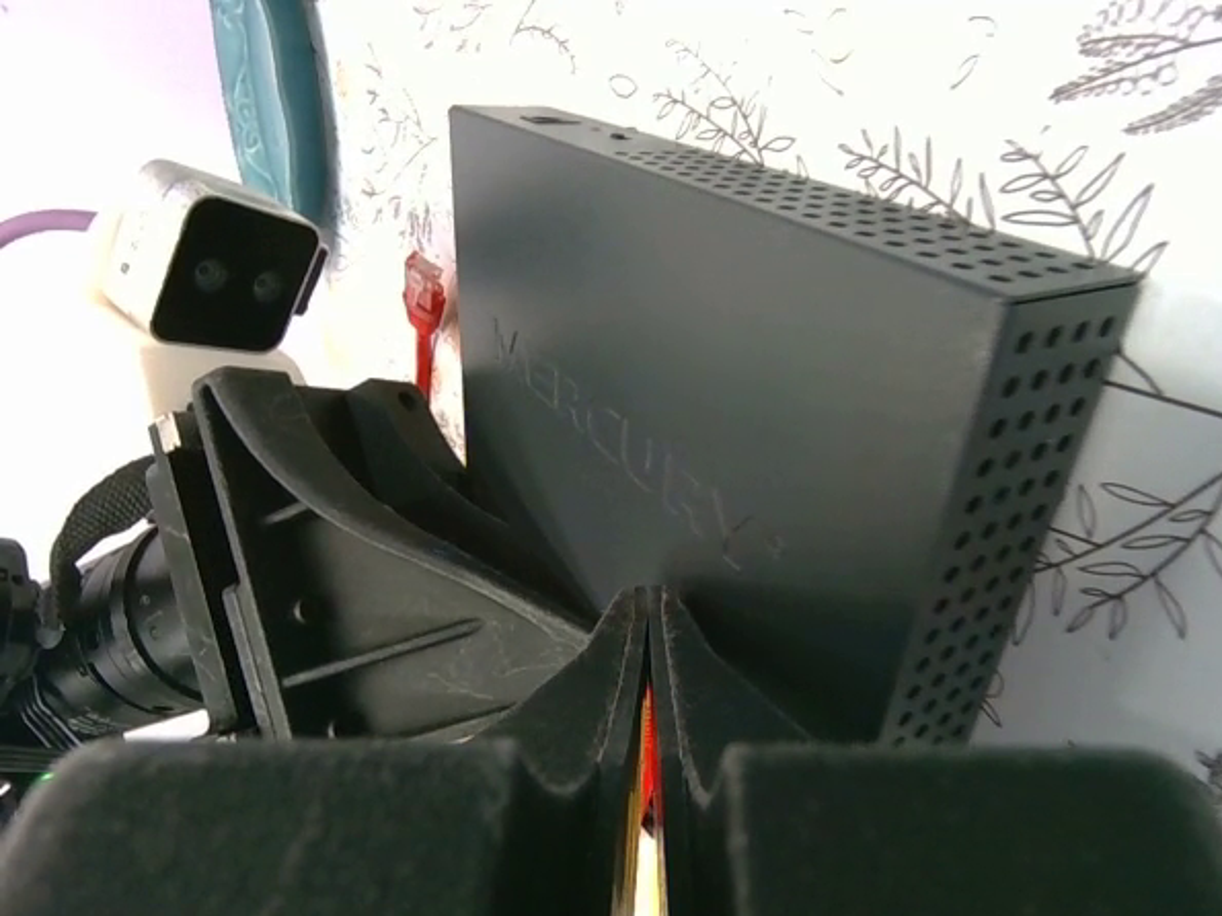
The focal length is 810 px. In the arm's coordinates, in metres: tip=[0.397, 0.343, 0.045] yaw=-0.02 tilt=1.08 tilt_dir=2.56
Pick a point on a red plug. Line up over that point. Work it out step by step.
Red plug: at (426, 298)
Where the gripper would land: (774, 567)
Error right in the image ≈ -0.178 m
Error up in the image ≈ 0.034 m
Image right, in the arm's axes = (cos(yaw), sin(yaw)) = (cos(-0.02), sin(-0.02)) = (1.000, -0.020)
Image up, in the arm's axes = (-sin(yaw), cos(yaw)) = (0.020, 1.000)
Move = error right × image right + error up × image up = -0.178 × (1.000, -0.020) + 0.034 × (0.020, 1.000) = (-0.177, 0.038) m
Target = tip + move = (0.397, 0.343) + (-0.177, 0.038) = (0.220, 0.381) m
Distance to move = √((-0.177)² + 0.038²) = 0.181 m
Already lined up (within 0.02 m)? 0.181 ≥ 0.02, so no
